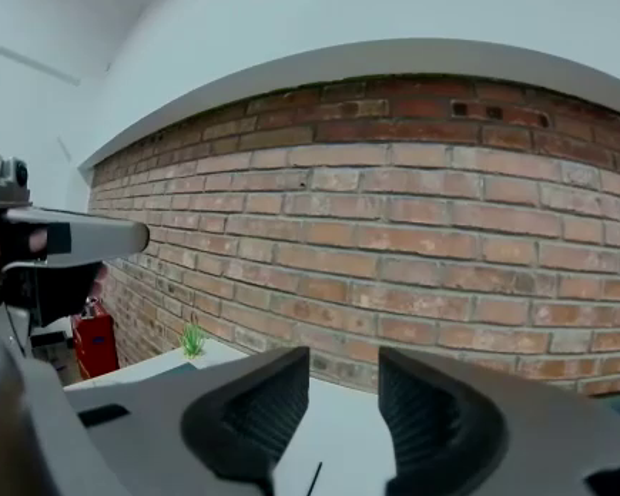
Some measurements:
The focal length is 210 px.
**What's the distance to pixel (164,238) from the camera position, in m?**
0.704 m

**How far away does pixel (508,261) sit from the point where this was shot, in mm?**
290 mm

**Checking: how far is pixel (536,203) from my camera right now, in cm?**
26.3 cm

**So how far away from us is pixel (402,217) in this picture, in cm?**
37.7 cm

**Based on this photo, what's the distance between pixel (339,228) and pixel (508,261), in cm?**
33.2 cm

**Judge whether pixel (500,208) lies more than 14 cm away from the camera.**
Yes

